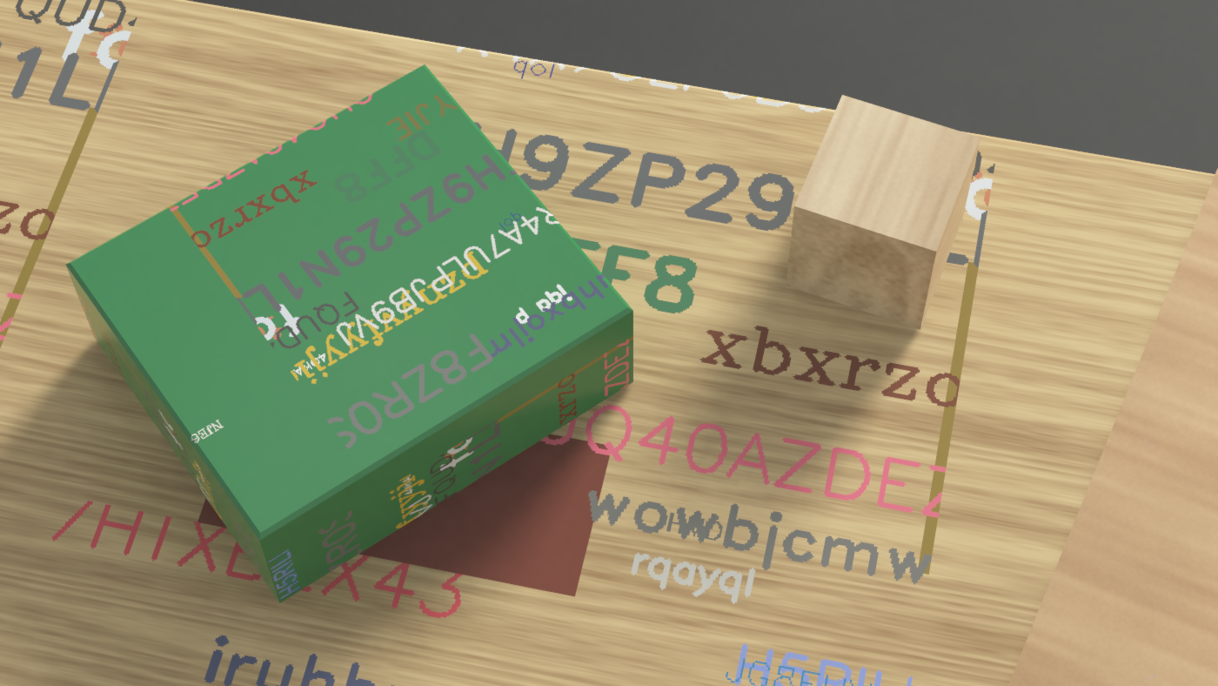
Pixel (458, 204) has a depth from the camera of 44 cm.
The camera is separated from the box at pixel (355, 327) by 42 cm.
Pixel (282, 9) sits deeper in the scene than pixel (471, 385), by 119 cm.
